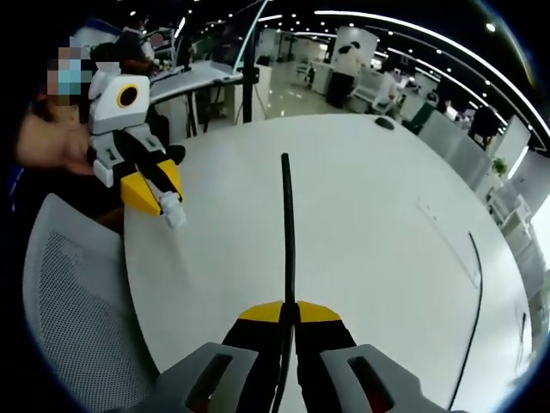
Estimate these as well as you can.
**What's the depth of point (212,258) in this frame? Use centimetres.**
22.7

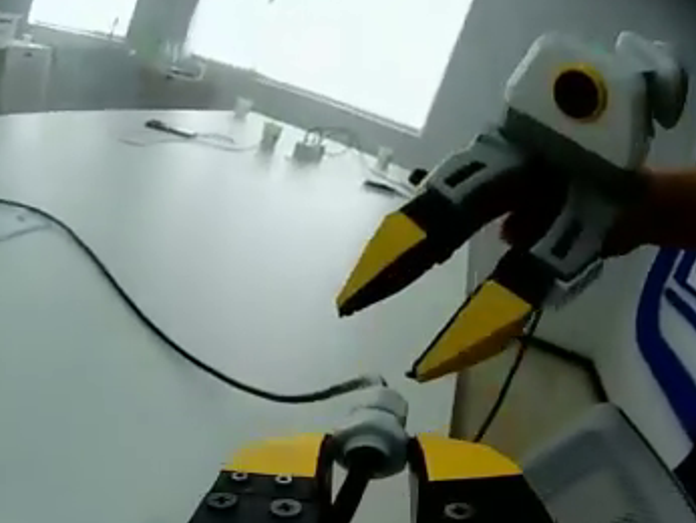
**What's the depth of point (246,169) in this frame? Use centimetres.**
105.8

